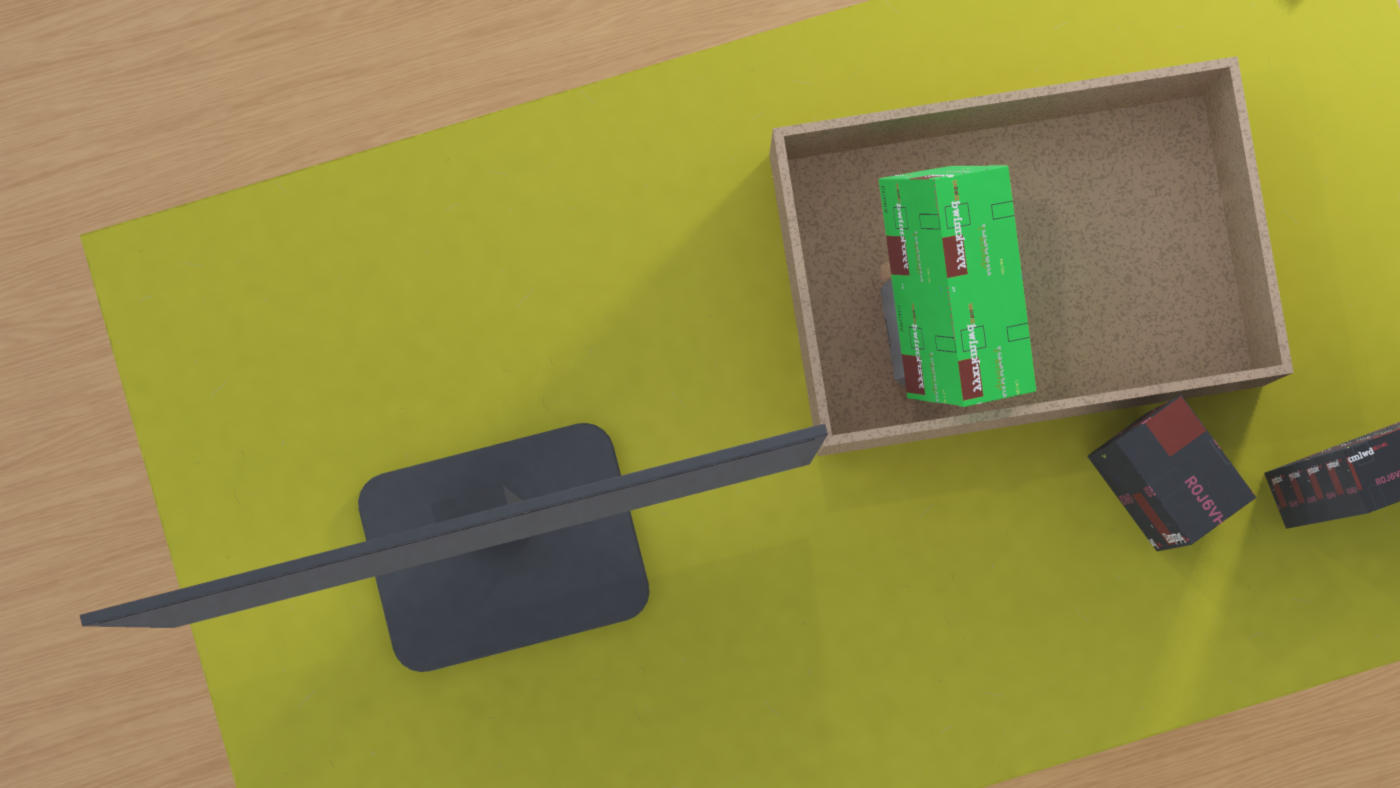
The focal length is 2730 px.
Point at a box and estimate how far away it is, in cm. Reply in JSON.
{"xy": [1171, 476], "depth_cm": 213.3}
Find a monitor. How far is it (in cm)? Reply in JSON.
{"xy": [496, 578], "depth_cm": 228.1}
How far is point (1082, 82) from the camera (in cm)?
220.6
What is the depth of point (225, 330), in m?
2.310
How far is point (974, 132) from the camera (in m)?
2.321
